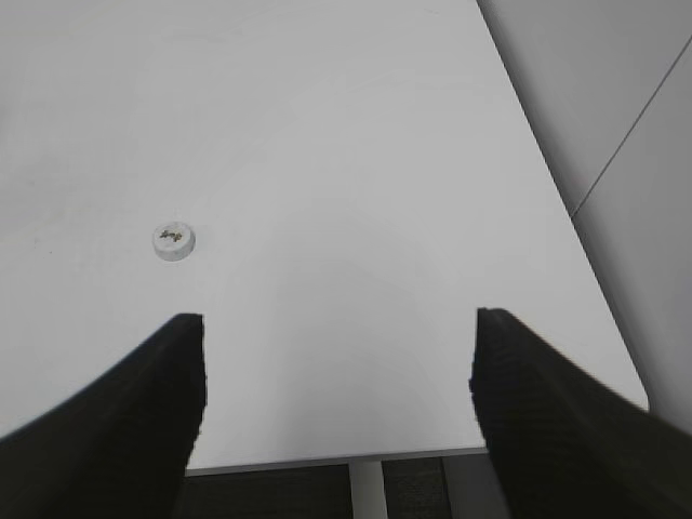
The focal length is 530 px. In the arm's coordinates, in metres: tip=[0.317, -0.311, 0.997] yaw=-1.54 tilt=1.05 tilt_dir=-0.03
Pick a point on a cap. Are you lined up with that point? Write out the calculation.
Cap: at (172, 240)
Where the gripper would land if it went straight down: (293, 513)
Gap right in the picture ≈ -0.098 m
Gap up in the picture ≈ 0.180 m
Picture right, in the arm's axes = (cos(yaw), sin(yaw)) = (cos(-1.54), sin(-1.54)) = (0.031, -1.000)
Picture up, in the arm's axes = (-sin(yaw), cos(yaw)) = (1.000, 0.031)
Move = gap right × picture right + gap up × picture up = -0.098 × (0.031, -1.000) + 0.180 × (1.000, 0.031) = (0.177, 0.104) m
New position = tip + move = (0.317, -0.311) + (0.177, 0.104) = (0.494, -0.207) m
Distance to move = √(0.177² + 0.104²) = 0.205 m
Lined up (within 0.02 m)? 0.205 ≥ 0.02, so no
